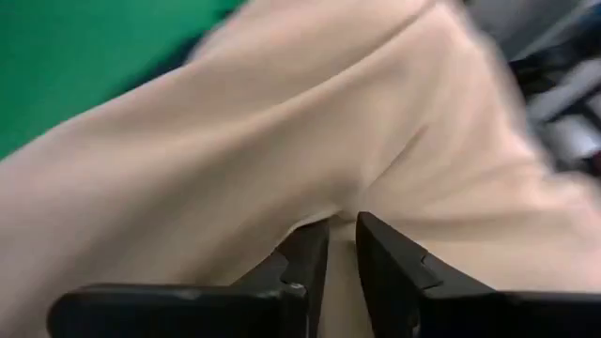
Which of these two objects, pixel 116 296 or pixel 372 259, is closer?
pixel 116 296

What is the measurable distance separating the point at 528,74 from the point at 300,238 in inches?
28.40

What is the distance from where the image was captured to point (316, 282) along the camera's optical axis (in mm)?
72

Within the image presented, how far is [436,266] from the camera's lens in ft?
0.214

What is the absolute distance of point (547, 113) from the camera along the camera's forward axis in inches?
98.61

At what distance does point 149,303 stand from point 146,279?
69mm

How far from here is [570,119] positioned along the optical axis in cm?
246.8

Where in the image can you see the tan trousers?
[343, 218]

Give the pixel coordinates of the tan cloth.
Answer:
(283,141)

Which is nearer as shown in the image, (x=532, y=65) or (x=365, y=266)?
(x=365, y=266)

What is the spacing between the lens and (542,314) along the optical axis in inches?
1.33

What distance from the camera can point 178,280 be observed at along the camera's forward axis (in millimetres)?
96

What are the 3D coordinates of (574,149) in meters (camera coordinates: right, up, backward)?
(2.298, 0.193, -2.549)

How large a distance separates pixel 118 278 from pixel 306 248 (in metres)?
0.062

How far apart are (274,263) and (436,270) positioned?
0.112 feet

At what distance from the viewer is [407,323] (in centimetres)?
6.1

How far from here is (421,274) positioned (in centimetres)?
6.1

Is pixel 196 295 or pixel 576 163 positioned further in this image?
pixel 576 163

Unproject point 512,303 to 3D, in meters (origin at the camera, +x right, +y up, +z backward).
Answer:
(0.023, -0.015, -0.034)
